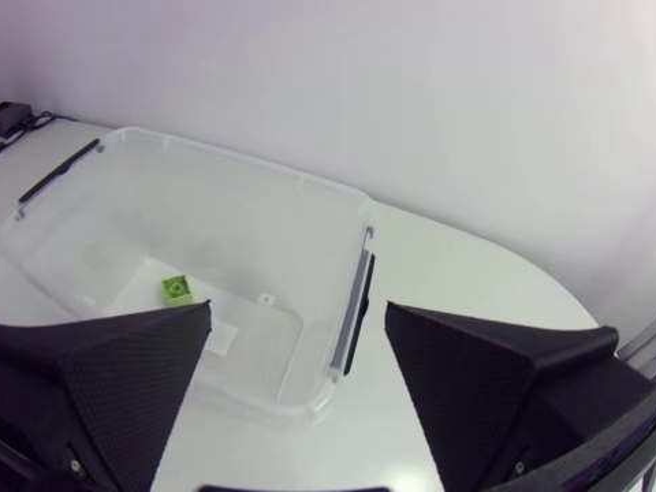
Of pixel (354, 103) and pixel (362, 384), the one in front from the camera's view is pixel (362, 384).
Relative to the camera, pixel (332, 414) sits at a depth of 293 mm.
For pixel (155, 260) versus pixel (227, 181), closer to the camera is pixel (227, 181).
Pixel (174, 198) has a depth from the camera of 300 mm.
Pixel (256, 196) sits 275 mm from the camera.
The 3D distance between pixel (256, 196) and pixel (155, 260) comes to 203 mm.
